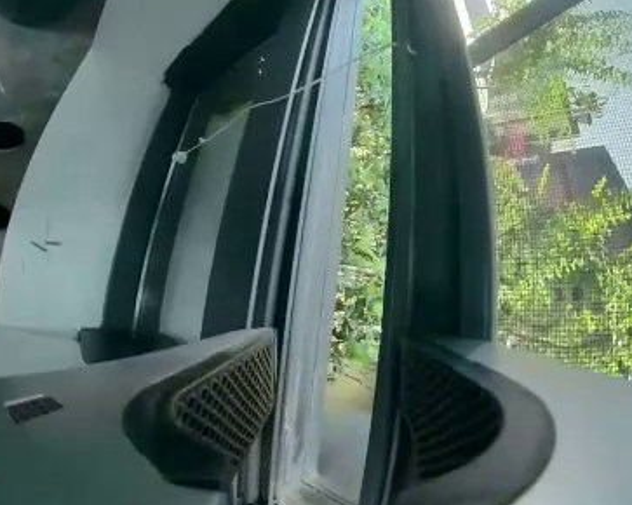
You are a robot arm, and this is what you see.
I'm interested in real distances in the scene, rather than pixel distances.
d(the spot at x=173, y=94, the spot at x=122, y=147) = 23 centimetres
distance camera to the spot at x=316, y=326 = 19 centimetres
nearer the camera, the spot at x=215, y=307 or the spot at x=119, y=77 = The spot at x=215, y=307
the spot at x=173, y=94 range from camera = 68 centimetres
straight-line distance the spot at x=119, y=77 to the spot at x=162, y=213 = 43 centimetres
nearer of the spot at x=225, y=237 and the spot at x=162, y=213 = The spot at x=225, y=237
the spot at x=122, y=147 distance from viewpoint = 62 centimetres
